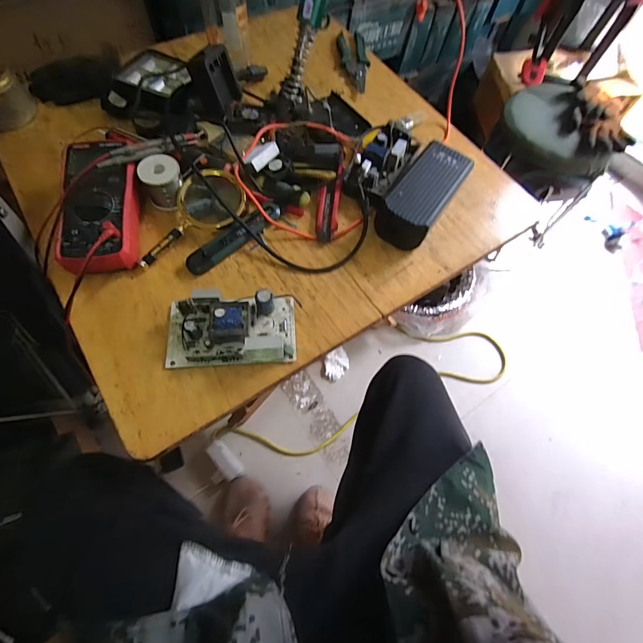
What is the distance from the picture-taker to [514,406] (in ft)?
3.208

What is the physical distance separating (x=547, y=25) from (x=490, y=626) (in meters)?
1.351

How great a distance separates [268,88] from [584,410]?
3.413ft

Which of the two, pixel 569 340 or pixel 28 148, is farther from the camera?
pixel 569 340

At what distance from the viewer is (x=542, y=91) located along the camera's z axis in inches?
34.08

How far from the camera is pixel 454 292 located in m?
1.018

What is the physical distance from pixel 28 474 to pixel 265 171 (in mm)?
681

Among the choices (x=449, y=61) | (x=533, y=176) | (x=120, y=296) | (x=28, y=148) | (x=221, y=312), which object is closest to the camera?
(x=221, y=312)

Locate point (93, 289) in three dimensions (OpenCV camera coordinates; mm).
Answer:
(-284, -40, 443)

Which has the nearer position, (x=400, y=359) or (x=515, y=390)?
(x=400, y=359)

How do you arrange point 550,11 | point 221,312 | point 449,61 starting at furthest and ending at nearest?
point 449,61, point 550,11, point 221,312

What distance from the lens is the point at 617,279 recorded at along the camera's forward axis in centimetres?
115.1

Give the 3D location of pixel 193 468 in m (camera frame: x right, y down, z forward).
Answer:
(-0.303, 0.349, 0.845)

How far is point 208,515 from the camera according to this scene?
0.826 meters

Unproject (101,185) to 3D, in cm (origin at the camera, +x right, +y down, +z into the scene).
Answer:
(-28.1, -17.4, 45.5)

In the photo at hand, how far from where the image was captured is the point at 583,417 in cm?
91.5

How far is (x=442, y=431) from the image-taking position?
1.706 ft

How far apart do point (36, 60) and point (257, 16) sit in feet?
1.359

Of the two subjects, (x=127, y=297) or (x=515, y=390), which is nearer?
(x=127, y=297)

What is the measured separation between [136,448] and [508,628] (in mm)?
364

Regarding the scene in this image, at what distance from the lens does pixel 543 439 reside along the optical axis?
952 millimetres

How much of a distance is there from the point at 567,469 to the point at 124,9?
1.416m

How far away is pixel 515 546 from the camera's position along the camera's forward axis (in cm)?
45.0
